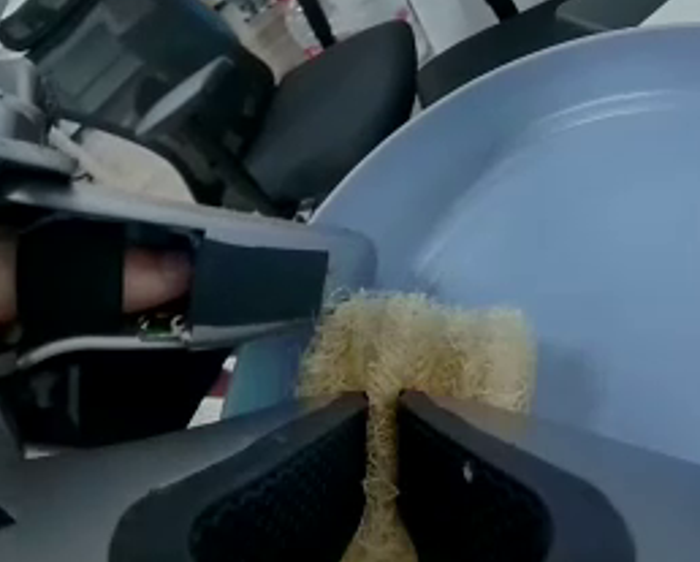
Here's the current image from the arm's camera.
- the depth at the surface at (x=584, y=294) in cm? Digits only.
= 11.9
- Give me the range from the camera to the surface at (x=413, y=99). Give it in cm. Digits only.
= 79.4
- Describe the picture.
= A gripper holds a tan, fibrous scrubber against a round blue dish, with a finger in a black strap at the left and dark chairs behind.
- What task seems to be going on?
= Scrubbing a dish
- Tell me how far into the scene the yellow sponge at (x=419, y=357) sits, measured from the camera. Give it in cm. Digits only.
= 12.1
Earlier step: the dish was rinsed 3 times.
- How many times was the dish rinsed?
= The dish was rinsed 3 times.
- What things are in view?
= Gripper jaws, fibrous scrubber, blue dish, black chair, finger
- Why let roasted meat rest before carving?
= Resting helps the meat keep its juices when it is cut.
